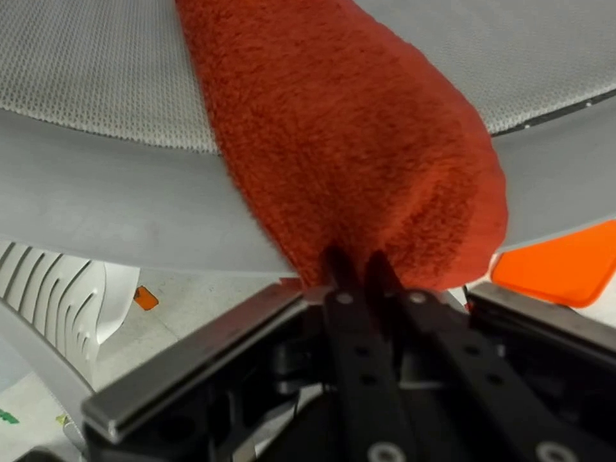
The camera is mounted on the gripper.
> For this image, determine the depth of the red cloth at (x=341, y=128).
~0.174 m.
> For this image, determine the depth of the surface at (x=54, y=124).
~0.163 m.
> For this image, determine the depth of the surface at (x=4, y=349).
~0.706 m.
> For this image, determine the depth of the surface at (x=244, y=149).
~0.175 m.
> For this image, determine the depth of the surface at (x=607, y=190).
~0.199 m.
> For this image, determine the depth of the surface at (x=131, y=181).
~0.164 m.
